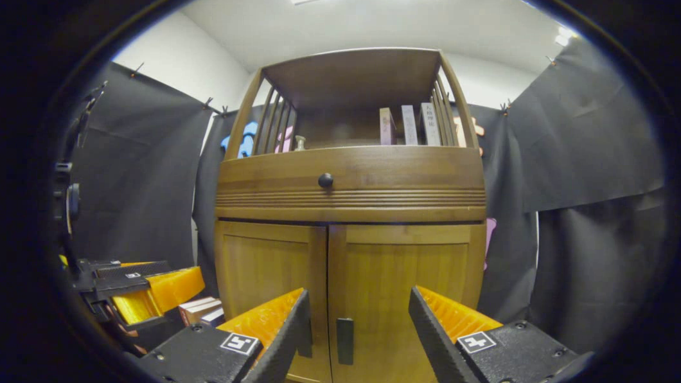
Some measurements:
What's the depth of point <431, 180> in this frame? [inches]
11.9in
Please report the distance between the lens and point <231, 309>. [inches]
12.9in
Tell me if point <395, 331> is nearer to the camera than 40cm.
yep
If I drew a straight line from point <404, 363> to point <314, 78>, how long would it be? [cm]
92.4cm
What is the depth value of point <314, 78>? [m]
0.628m
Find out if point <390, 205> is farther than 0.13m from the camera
yep
